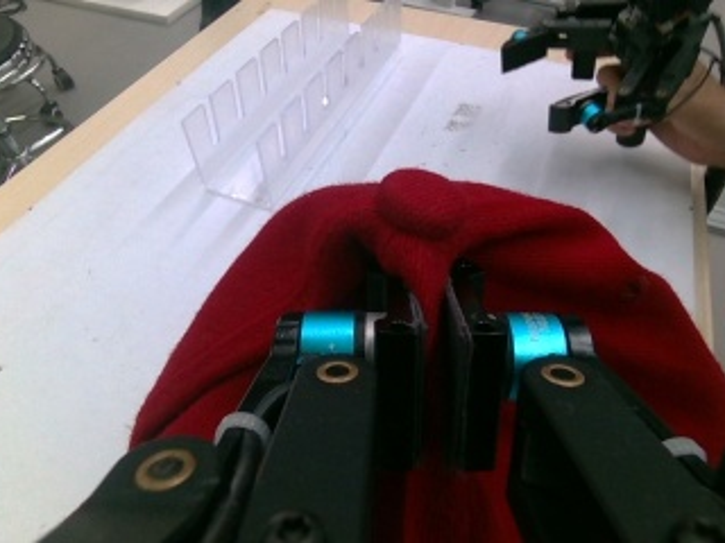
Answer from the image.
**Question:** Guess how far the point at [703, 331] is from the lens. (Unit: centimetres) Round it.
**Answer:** 33 centimetres

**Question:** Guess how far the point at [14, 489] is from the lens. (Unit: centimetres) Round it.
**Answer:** 27 centimetres

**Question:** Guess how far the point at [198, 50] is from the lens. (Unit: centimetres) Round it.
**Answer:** 57 centimetres

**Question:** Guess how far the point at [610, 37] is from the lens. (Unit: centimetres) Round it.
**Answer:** 36 centimetres

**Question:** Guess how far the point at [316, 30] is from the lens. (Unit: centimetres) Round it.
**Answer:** 51 centimetres

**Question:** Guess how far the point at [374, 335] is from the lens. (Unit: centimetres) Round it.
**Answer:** 8 centimetres

